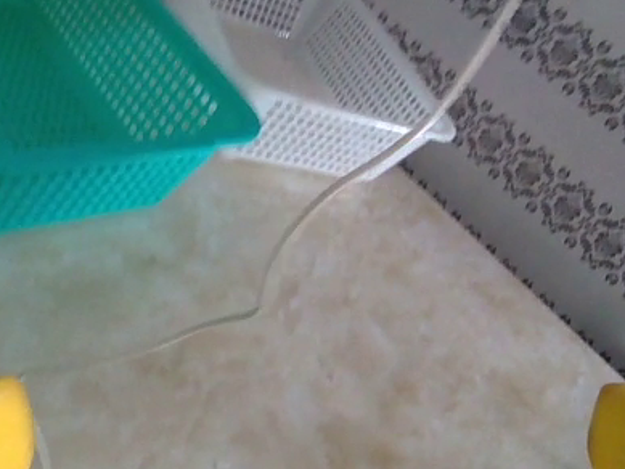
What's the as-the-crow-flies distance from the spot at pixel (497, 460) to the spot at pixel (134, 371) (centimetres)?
Looks like 28.5cm.

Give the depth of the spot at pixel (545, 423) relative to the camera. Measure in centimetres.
That's 55.7cm.

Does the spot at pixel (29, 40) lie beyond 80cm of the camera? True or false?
False

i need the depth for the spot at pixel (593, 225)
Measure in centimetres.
72.2cm, roughly.

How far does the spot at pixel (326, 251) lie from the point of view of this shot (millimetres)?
The camera is 571mm from the spot at pixel (326, 251).

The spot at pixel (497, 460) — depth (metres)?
Maybe 0.497m.

